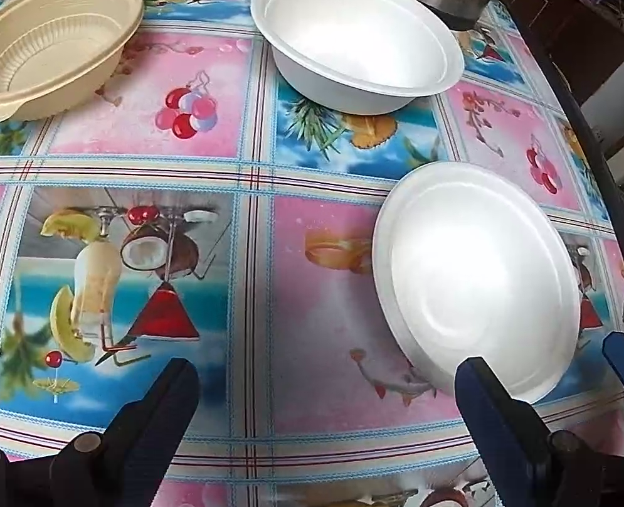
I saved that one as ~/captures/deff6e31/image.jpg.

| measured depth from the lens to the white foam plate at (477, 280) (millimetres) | 224 |
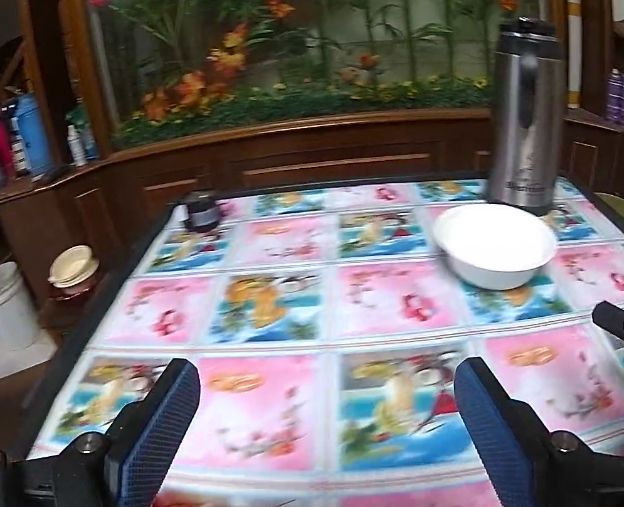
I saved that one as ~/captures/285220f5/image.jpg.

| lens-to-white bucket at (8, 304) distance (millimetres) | 1424 |
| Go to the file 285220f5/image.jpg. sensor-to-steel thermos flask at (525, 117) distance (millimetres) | 445 |
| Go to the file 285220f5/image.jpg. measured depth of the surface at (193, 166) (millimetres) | 1364 |
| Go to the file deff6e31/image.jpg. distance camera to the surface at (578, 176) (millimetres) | 304 |
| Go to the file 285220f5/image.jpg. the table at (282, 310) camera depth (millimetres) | 436 |
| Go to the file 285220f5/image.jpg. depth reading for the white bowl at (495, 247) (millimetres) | 472 |
